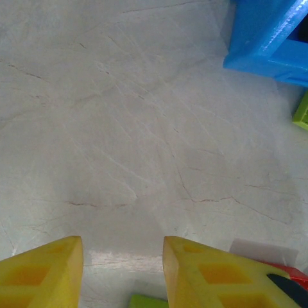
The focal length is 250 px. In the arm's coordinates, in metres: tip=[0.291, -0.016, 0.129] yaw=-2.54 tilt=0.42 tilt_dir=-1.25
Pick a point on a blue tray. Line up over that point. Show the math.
Blue tray: at (265, 38)
Where the gripper would land: (105, 191)
Gap right in the image ~ 0.086 m
Gap up in the image ~ 0.096 m
Image right, in the arm's axes = (cos(yaw), sin(yaw)) = (cos(-2.54), sin(-2.54)) = (-0.824, -0.566)
Image up, in the arm's axes = (-sin(yaw), cos(yaw)) = (0.566, -0.824)
Move = gap right * image right + gap up * image up = 0.086 * (-0.824, -0.566) + 0.096 * (0.566, -0.824) = (-0.017, -0.128) m
Target = tip + move = (0.291, -0.016) + (-0.017, -0.128) = (0.274, -0.144) m
Length of the move = sqrt((-0.017)**2 + (-0.128)**2) = 0.129 m
Lined up before the move (within 0.02 m)? 0.129 >= 0.02, so no
